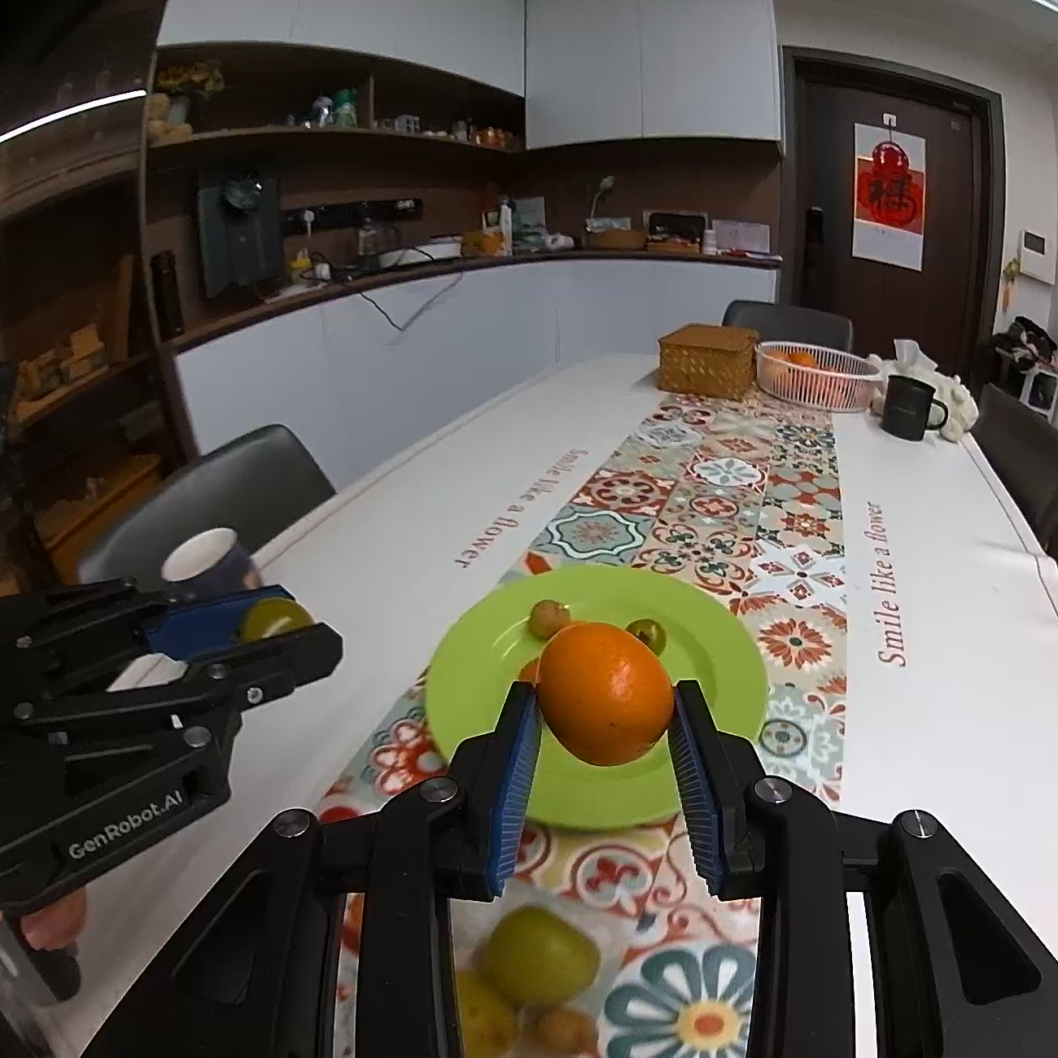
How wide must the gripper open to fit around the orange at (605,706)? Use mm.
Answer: About 32 mm
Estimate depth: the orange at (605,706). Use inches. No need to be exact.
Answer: About 4 in
